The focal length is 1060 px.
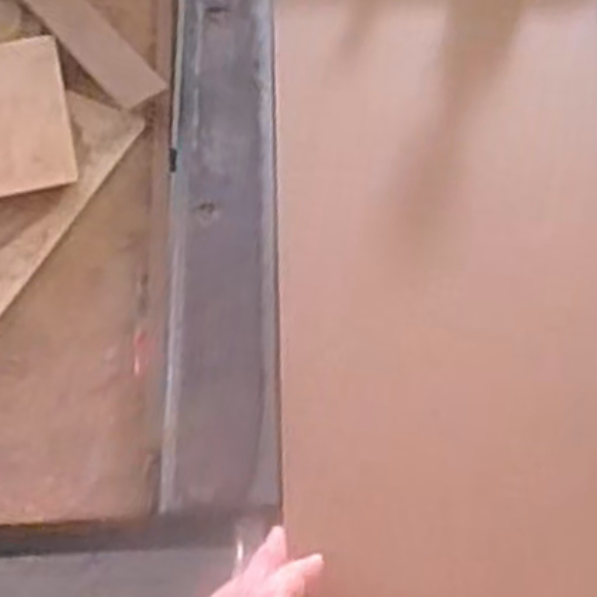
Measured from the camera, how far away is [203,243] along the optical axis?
709 millimetres

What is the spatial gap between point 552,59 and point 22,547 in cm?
49.1

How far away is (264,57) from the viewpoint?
784mm

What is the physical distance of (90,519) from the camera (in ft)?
2.141

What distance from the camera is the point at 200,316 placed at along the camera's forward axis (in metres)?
0.675

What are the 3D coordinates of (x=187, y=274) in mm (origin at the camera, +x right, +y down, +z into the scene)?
(-71, -16, 693)

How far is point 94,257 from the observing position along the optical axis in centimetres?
74.3

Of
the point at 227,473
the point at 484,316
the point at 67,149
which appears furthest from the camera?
the point at 67,149

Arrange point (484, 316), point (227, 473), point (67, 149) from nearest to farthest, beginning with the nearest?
1. point (227, 473)
2. point (484, 316)
3. point (67, 149)

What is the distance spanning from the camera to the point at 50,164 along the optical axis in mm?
762

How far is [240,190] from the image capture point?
0.731 meters

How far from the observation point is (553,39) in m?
0.779

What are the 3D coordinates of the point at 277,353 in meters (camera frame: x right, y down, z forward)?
(-0.013, 0.034, 0.666)

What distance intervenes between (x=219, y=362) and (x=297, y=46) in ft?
0.871

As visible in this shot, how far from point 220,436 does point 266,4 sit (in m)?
0.350

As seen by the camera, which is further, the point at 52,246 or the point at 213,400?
the point at 52,246

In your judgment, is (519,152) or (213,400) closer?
(213,400)

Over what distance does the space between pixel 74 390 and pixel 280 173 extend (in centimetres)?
19.9

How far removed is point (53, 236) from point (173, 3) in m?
0.236

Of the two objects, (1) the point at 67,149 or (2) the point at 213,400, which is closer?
(2) the point at 213,400

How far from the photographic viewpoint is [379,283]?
0.703 meters

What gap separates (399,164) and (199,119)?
0.493 ft

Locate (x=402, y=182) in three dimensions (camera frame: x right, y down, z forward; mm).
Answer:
(72, -81, 737)
